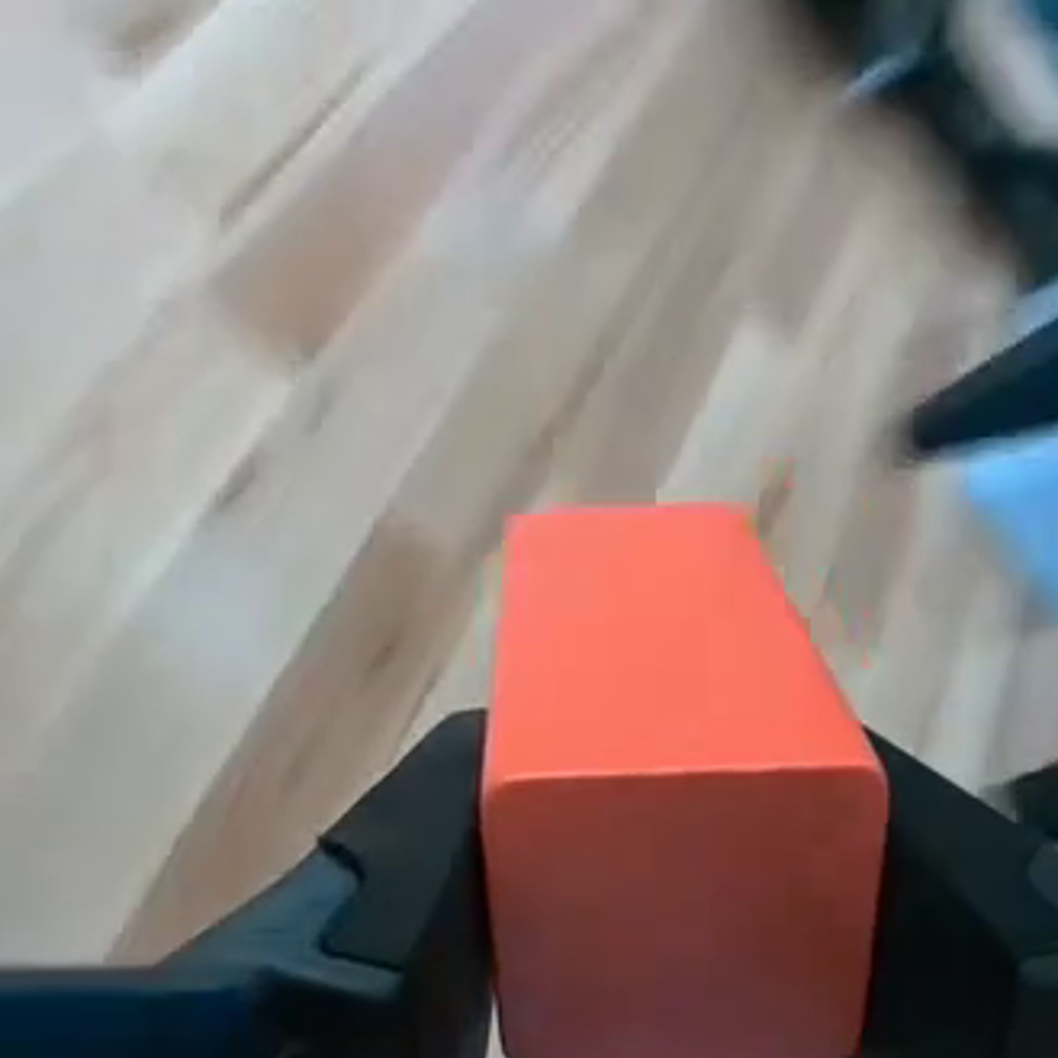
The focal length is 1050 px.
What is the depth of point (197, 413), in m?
0.304
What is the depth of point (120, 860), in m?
0.268
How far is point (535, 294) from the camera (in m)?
0.389
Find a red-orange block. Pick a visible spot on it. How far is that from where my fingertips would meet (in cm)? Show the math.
Where the fingertips would meet: at (656, 770), depth ≈ 11.0 cm
Red-orange block: at (686, 789), depth ≈ 7.7 cm
Forward = object depth - fingertip depth = 7.7 - 11.0 = -3.3 cm
Right of the fingertips ≈ -0.1 cm
Down from the fingertips ≈ -0.4 cm
Total distance = sqrt(forward^2 + right^2 + down^2) = sqrt((-3.3)^2 + (-0.1)^2 + (-0.4)^2) = 3.3 cm
